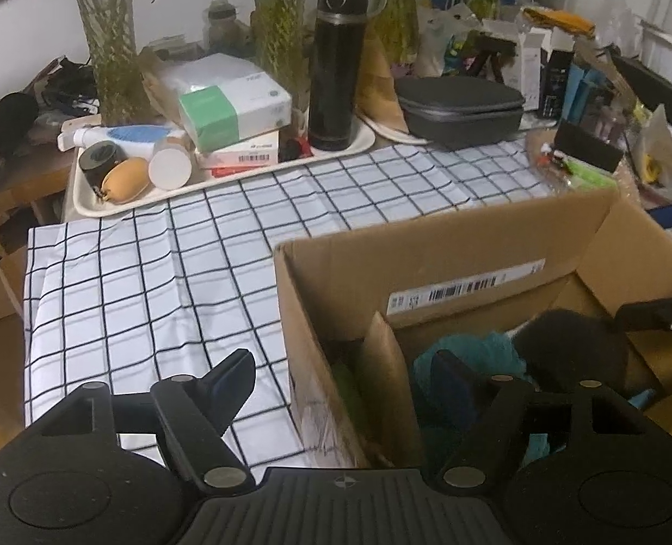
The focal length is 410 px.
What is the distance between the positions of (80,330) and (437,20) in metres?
0.840

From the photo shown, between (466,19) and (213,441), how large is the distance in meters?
0.874

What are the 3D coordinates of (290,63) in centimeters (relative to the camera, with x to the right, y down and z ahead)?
(-7.4, -33.1, 57.7)

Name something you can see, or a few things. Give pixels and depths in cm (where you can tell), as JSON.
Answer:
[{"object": "cardboard box", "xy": [434, 235], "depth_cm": 21.4}, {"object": "teal cloth", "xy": [461, 354]}]

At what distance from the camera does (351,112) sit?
0.537 meters

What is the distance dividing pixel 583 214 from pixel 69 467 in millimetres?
313

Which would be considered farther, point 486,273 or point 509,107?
point 509,107

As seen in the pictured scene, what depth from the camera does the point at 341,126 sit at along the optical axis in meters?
0.544

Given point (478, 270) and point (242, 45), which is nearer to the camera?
point (478, 270)

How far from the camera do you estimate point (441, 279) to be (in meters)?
0.239

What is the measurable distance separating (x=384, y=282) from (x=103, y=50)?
0.532 metres

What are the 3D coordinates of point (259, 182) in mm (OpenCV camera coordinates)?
(-98, -116, 505)

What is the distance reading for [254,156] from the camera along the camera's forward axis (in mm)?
507

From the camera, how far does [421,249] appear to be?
0.218 m

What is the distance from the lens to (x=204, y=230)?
1.427 ft

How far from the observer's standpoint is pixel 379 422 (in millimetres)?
207

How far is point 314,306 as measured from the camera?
0.216 meters

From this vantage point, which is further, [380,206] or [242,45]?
[242,45]
